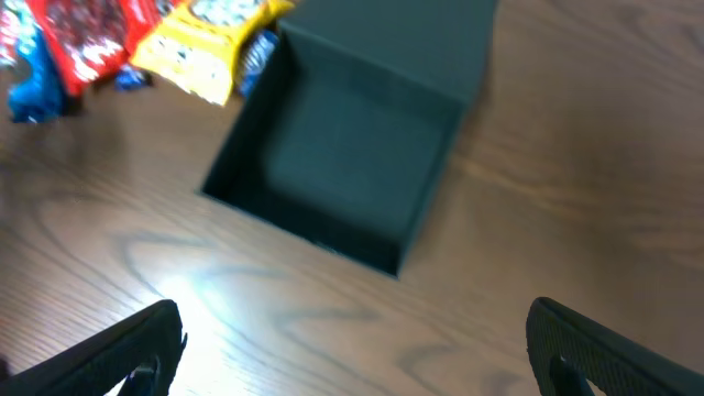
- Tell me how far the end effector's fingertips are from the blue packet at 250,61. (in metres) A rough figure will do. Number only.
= 0.37
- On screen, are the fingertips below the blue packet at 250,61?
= yes
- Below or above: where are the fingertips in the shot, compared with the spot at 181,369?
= above
